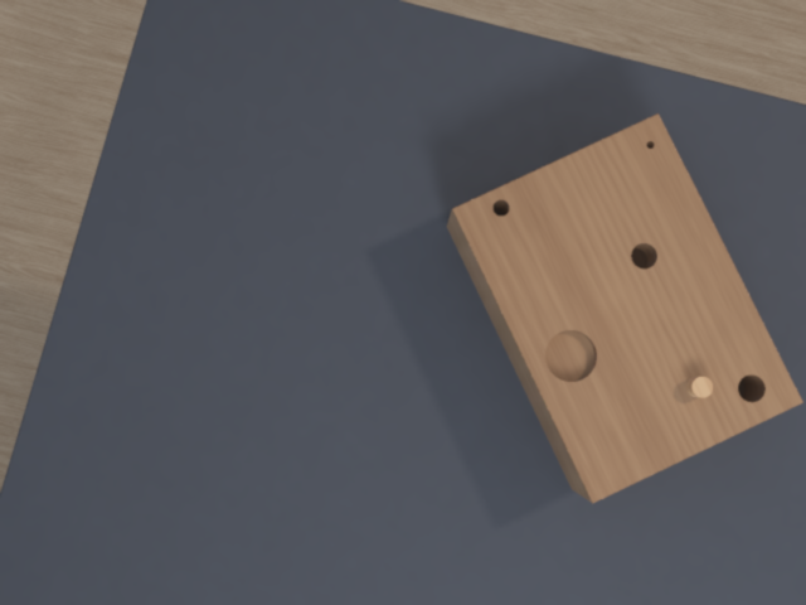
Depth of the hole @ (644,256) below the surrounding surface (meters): 0.02
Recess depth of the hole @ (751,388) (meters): 0.03
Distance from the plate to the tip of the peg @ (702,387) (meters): 0.01
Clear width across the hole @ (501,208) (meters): 0.01
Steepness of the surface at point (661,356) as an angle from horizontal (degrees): 0
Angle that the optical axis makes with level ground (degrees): 85
